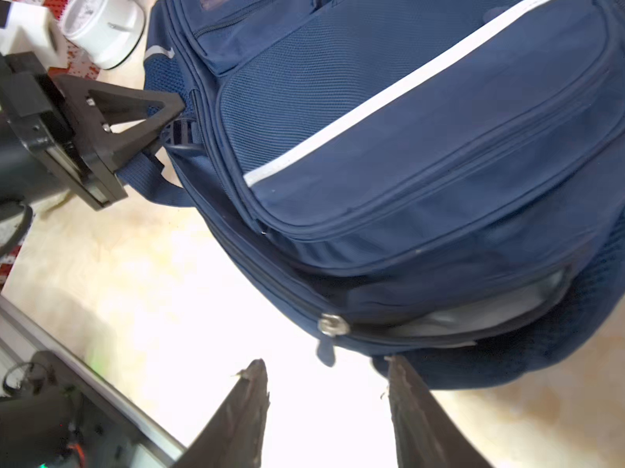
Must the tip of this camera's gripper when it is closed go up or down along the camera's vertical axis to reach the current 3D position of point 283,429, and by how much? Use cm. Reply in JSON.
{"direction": "down", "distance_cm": 9.0}

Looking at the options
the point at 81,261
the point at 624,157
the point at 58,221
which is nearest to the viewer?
the point at 624,157

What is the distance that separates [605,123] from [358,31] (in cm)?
15.9

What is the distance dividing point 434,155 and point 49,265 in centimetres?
52.1

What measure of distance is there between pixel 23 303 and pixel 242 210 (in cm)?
44.2

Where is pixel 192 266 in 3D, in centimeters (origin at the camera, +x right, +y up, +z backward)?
(-12.6, -3.2, -28.2)

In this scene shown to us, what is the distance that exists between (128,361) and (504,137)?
37.5cm

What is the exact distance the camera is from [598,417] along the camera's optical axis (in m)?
0.138

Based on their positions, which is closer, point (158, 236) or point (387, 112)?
point (387, 112)

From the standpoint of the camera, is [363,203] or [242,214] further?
[242,214]

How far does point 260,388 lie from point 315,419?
0.131 metres

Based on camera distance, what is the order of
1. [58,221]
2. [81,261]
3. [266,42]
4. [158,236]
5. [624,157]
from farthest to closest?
[58,221] > [81,261] > [158,236] > [266,42] > [624,157]

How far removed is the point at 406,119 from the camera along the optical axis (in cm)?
15.9

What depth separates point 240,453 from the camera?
0.077m

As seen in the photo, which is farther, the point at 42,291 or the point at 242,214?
the point at 42,291

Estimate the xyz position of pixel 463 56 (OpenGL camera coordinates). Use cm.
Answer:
(9.3, 10.2, -15.8)

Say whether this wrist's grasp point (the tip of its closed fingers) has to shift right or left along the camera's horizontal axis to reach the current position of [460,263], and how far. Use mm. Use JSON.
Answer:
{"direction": "right", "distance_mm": 76}

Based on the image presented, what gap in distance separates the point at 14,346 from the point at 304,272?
0.469 meters

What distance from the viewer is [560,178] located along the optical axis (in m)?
0.131

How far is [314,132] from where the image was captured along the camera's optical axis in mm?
179

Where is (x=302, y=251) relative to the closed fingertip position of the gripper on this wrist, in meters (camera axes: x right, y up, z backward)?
(-0.010, 0.040, -0.073)

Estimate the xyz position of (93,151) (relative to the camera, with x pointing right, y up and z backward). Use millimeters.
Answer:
(-152, 54, -187)

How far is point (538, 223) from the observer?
0.130 metres

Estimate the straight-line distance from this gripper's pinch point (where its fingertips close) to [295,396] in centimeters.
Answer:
13.1

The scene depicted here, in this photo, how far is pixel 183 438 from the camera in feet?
0.776

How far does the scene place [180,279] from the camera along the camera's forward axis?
0.284 metres

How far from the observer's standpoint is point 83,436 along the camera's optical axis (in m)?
0.271
